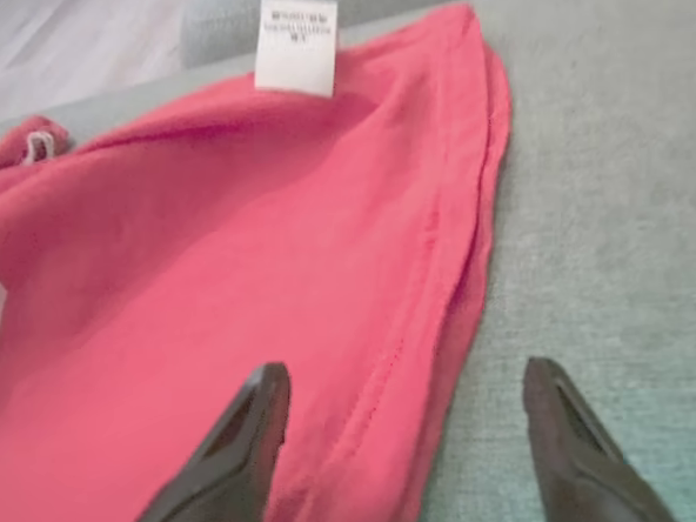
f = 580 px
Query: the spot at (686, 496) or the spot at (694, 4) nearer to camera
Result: the spot at (686, 496)
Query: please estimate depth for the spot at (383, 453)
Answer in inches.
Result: 4.5 in
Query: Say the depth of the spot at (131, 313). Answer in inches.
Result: 7.0 in
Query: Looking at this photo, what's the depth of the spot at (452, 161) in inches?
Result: 7.0 in
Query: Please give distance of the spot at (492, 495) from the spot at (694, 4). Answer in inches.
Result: 7.9 in
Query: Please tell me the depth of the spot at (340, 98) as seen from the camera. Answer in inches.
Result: 8.1 in
